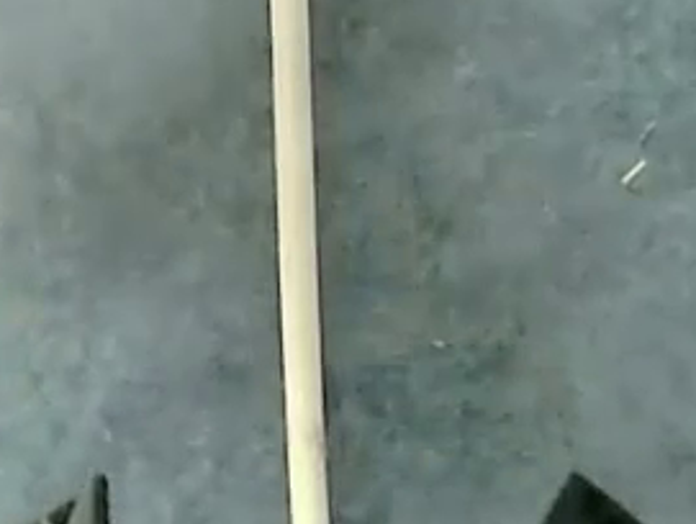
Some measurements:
### How far from point <612, 448> is point <543, 37> in mm? Digits only.
57

### distance camera point <543, 37>
Give it in mm. Digits only.
157

### How long would a straight line from point <561, 409> to point <175, 42> be in mm? Digits only.
73

### If you measured straight from point <240, 296> to point <288, 312> with a ruler, what would you get in mm? Digits only.
7

### At what distance from the camera does point <288, 312> appear in mm? Digits only.
160

### distance from camera to point <612, 448> in mm? Digits only.
168

### Would you say point <561, 409> sits under 120mm away from the camera?
No.

